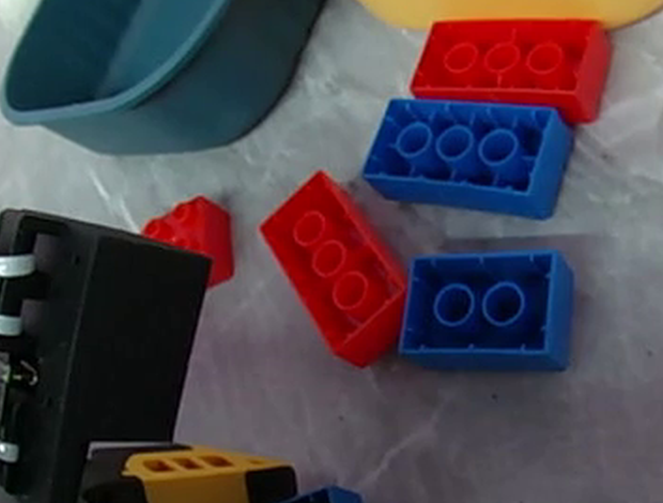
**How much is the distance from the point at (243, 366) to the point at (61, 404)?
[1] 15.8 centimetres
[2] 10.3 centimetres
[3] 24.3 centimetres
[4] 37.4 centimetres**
1

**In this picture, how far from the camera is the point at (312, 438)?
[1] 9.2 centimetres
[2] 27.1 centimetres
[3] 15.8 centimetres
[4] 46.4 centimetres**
2

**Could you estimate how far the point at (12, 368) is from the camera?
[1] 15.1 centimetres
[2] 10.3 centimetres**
1

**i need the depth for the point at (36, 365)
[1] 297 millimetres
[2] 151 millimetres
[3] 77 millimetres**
2

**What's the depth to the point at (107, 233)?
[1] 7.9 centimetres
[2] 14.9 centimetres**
2

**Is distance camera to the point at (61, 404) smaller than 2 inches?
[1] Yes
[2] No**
2

